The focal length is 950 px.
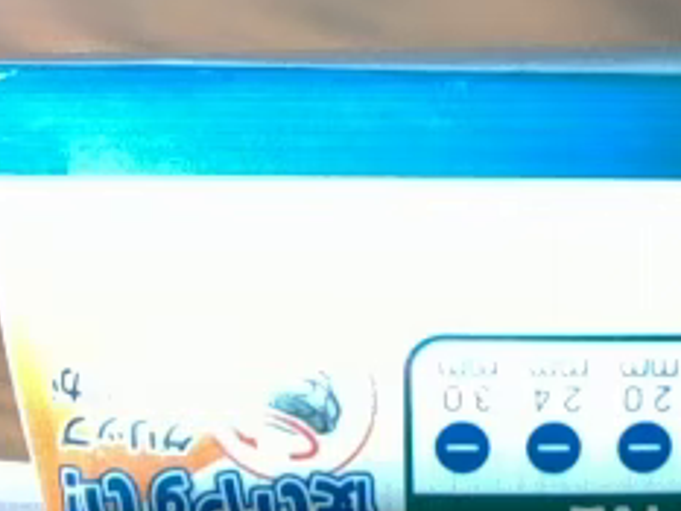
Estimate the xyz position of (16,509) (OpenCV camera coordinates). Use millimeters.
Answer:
(-125, 101, 401)

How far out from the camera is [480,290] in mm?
61

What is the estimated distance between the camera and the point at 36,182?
65 millimetres

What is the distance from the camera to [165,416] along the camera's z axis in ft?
0.22

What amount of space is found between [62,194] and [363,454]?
26 millimetres

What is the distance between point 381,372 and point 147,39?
0.40m

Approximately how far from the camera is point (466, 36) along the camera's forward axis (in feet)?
1.30

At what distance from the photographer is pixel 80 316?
0.07 metres

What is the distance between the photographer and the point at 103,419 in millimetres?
68

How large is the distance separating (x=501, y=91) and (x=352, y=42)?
36.1 cm

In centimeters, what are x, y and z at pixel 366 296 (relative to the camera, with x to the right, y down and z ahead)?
(0.2, 0.3, 6.2)

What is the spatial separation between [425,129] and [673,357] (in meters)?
0.02

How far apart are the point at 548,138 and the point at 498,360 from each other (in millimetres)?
15

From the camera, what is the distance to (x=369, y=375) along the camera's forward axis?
6.3 cm

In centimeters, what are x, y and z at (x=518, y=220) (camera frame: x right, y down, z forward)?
(1.2, -0.2, 6.0)

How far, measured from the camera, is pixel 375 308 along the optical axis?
0.205ft

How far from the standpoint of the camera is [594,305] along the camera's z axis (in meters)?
0.06
